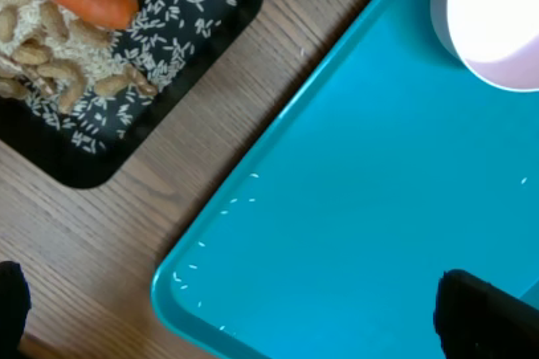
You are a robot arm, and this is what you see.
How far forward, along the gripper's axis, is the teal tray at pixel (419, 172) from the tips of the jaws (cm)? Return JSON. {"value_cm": 22.0}
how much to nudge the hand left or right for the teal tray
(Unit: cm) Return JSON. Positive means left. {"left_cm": -14.7}
